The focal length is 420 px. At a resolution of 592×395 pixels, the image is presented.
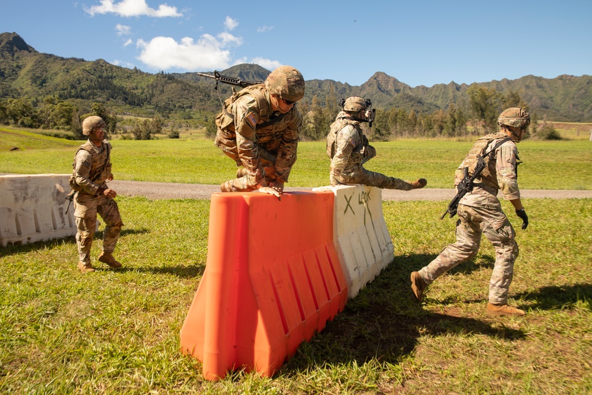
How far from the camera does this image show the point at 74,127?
2857 inches

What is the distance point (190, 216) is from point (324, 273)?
6.23 metres

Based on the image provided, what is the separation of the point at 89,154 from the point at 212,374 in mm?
4130

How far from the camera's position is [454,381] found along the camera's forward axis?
3121mm

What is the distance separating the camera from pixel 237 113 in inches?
157

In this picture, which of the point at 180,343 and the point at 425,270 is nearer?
the point at 180,343

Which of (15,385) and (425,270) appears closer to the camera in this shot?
(15,385)

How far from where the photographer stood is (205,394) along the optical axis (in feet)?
9.09

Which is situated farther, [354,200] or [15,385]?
[354,200]

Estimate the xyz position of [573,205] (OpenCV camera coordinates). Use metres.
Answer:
(7.29, 0.20, 11.12)

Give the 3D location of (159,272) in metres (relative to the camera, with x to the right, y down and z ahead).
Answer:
(-1.86, 1.02, 5.77)

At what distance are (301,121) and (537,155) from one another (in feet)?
118

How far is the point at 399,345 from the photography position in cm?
371

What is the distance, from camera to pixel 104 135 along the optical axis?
6047 mm

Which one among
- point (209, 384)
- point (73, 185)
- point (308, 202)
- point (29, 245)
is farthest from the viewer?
point (29, 245)

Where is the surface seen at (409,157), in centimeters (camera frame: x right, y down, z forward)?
(954, -332, 3541)

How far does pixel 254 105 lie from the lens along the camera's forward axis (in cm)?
394

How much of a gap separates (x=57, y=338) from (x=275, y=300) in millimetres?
2047

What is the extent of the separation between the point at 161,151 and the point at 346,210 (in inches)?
1578

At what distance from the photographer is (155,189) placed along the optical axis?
601 inches

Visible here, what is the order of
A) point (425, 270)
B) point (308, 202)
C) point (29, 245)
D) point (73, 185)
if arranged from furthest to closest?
point (29, 245), point (73, 185), point (425, 270), point (308, 202)

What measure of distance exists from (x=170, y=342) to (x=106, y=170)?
11.6ft

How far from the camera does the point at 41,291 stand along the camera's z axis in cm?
488
